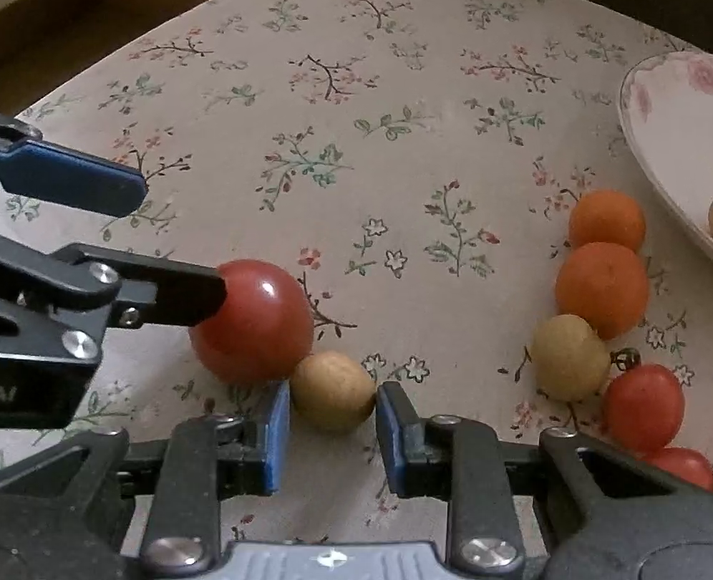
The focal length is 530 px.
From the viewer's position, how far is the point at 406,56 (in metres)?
0.301

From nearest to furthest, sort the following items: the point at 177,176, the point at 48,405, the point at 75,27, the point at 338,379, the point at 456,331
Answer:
the point at 48,405
the point at 338,379
the point at 456,331
the point at 177,176
the point at 75,27

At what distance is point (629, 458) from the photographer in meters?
0.080

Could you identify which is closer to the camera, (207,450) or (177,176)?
(207,450)

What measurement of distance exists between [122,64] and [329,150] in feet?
0.577

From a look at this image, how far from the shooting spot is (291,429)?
17.5cm

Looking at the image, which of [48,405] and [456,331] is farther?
[456,331]

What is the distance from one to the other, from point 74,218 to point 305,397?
160 millimetres

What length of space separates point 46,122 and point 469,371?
28.2 centimetres

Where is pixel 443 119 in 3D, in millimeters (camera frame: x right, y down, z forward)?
(46, -88, 265)

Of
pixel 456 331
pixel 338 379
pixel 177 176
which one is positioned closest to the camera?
pixel 338 379

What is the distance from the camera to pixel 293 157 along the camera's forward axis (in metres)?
0.252

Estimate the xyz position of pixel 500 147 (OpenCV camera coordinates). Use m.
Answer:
(0.072, -0.070, 0.251)

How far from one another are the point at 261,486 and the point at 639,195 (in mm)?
218

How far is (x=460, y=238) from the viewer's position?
21.9cm

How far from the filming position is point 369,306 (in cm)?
20.3

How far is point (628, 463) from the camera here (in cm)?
7.7

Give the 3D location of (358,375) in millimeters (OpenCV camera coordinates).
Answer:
(1, 24, 152)

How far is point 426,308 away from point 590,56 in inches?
8.85

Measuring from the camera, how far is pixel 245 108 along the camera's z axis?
27.6 centimetres

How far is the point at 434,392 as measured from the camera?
7.14 inches

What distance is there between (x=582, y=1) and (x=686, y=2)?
8.4cm
